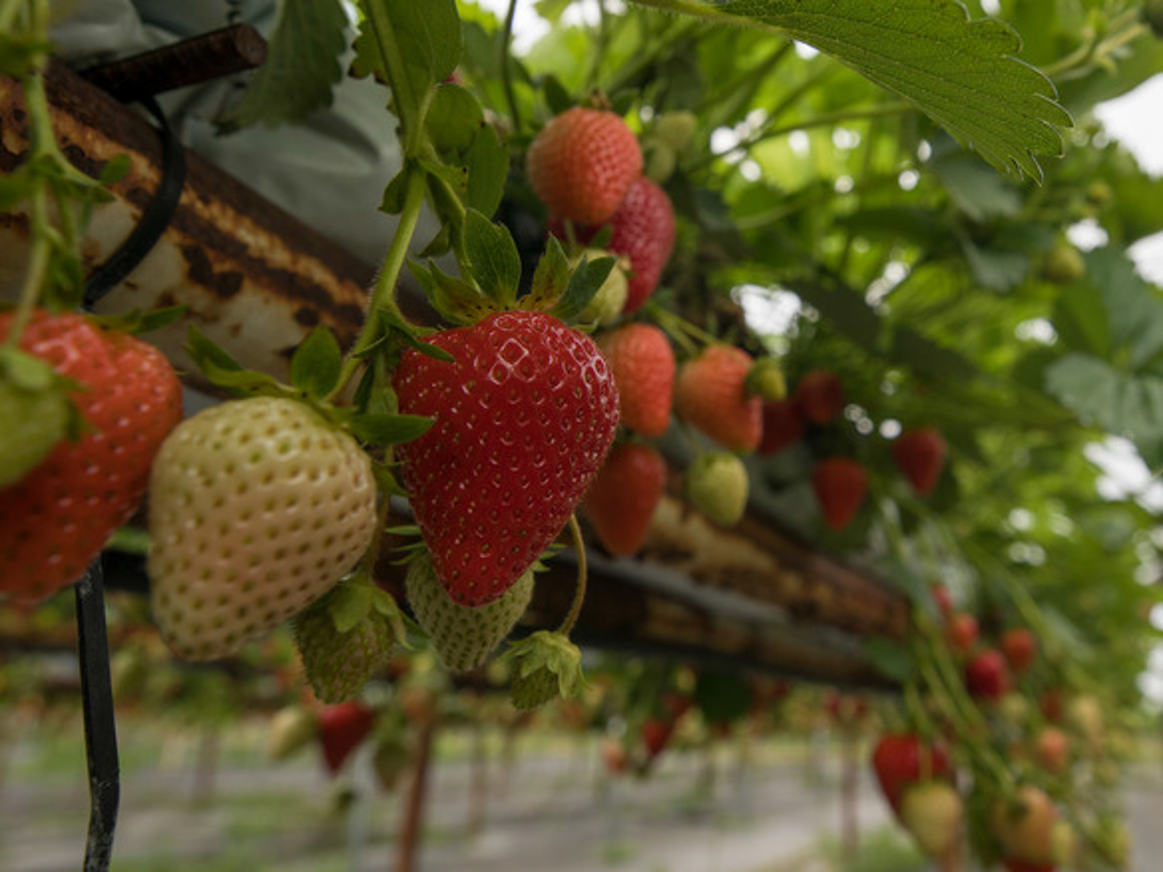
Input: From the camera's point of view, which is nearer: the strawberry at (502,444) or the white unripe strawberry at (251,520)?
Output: white unripe strawberry
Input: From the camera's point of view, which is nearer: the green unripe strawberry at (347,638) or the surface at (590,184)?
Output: green unripe strawberry at (347,638)
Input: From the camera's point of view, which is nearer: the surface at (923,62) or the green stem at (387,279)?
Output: green stem at (387,279)
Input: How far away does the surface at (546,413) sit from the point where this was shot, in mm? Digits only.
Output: 164
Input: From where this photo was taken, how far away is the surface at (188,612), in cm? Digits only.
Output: 13.2
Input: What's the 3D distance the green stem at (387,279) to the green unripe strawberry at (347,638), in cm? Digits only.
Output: 5.4
